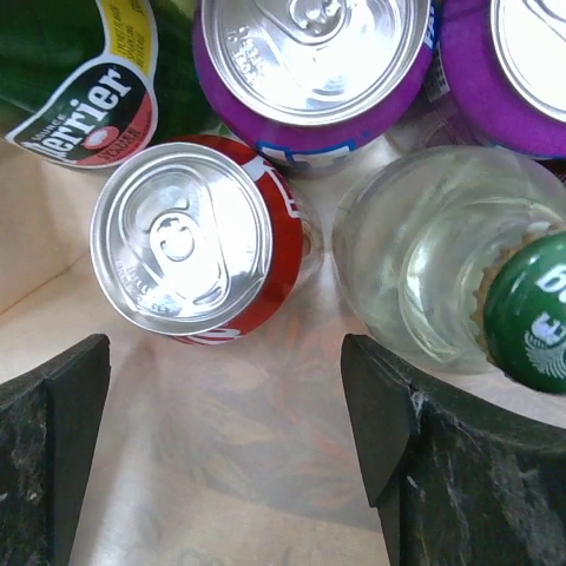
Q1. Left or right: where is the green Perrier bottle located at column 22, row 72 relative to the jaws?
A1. left

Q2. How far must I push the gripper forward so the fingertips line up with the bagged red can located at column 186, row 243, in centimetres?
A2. 1.0 cm

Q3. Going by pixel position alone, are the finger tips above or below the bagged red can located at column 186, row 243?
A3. below

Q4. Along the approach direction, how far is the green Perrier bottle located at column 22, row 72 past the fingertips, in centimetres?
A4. 1.7 cm

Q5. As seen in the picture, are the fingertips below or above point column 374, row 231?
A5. below

